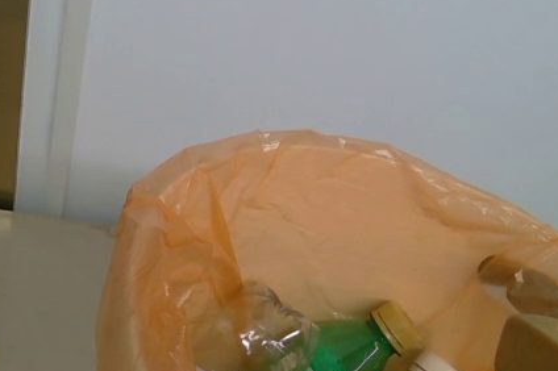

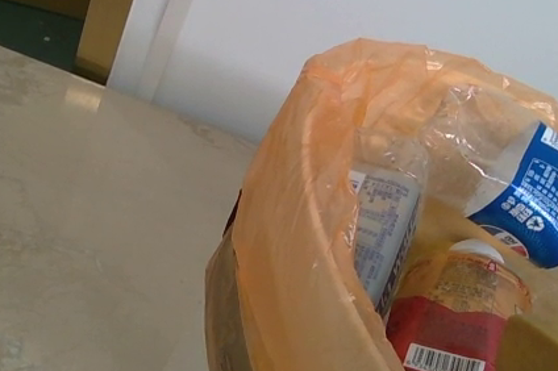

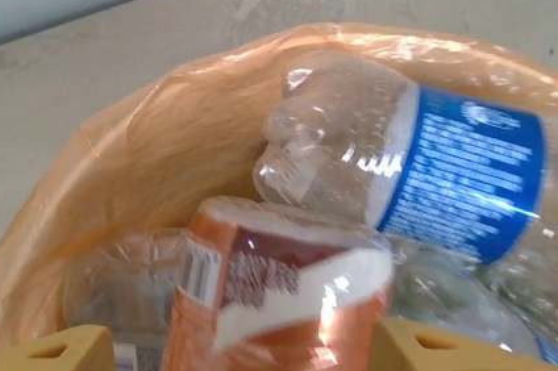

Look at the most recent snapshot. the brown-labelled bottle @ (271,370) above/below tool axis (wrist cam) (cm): down: 2.4
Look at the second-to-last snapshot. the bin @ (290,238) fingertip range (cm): 5.3
